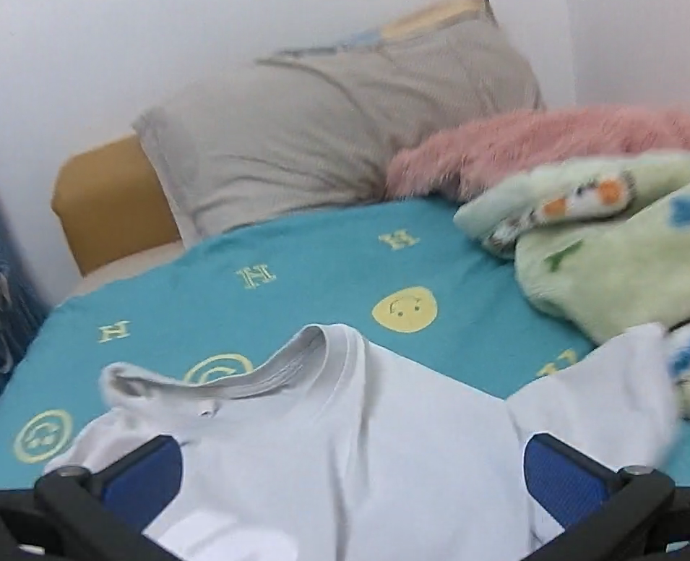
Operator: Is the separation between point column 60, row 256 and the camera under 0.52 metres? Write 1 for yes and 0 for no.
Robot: 0
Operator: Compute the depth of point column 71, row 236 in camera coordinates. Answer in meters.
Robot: 0.924 metres.
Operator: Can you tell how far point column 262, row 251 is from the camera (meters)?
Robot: 0.727 metres.
